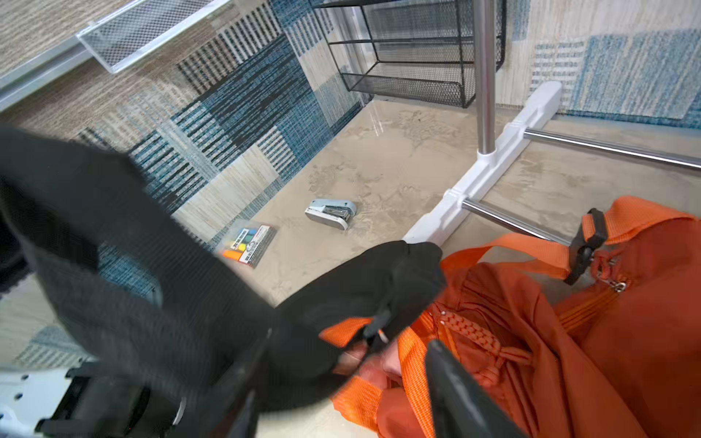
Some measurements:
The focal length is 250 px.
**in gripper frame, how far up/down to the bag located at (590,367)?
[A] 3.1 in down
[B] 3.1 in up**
[A] 3.1 in down

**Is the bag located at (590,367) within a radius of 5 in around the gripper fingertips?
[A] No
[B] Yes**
[A] No

